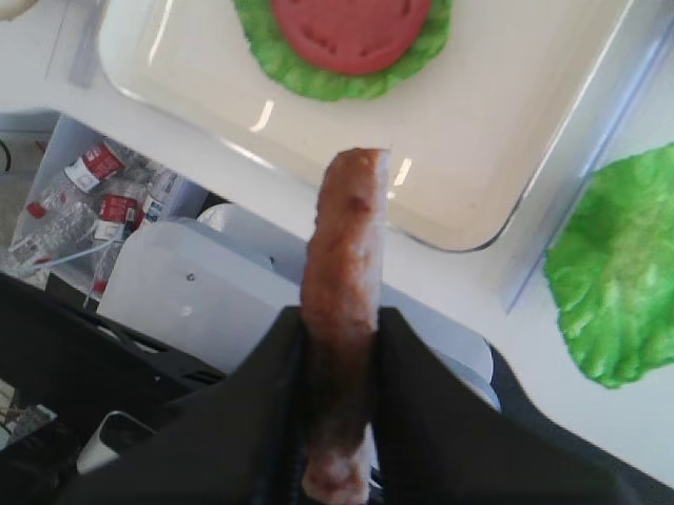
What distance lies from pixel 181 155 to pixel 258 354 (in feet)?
0.847

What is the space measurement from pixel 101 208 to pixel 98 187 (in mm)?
52

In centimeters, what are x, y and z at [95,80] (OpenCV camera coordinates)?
(-15.4, -11.0, 32.9)

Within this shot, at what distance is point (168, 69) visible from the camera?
31.6 cm

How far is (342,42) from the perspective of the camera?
260 mm

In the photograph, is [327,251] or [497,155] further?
[497,155]

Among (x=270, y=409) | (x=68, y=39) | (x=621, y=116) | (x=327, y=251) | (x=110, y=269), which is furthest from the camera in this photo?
(x=110, y=269)

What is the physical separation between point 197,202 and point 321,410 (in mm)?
983

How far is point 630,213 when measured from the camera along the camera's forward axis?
24.7 cm

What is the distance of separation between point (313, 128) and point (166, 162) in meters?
0.101

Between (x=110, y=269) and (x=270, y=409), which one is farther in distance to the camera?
(x=110, y=269)

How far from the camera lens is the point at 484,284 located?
0.299m

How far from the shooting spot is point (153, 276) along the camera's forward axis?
616 mm

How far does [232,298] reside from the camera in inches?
23.49

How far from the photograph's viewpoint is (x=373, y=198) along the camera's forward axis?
0.364ft

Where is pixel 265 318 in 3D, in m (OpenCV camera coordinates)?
(-0.082, 0.076, 0.592)

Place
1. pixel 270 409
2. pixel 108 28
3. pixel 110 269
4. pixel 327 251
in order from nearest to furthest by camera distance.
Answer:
pixel 270 409 < pixel 327 251 < pixel 108 28 < pixel 110 269

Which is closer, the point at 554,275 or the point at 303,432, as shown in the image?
the point at 303,432

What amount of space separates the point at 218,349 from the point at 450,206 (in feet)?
1.324

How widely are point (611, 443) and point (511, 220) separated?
14.5 cm

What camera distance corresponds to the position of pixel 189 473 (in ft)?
0.190

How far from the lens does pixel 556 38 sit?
263mm

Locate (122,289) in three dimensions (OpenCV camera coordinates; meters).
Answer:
(-0.263, 0.045, 0.639)
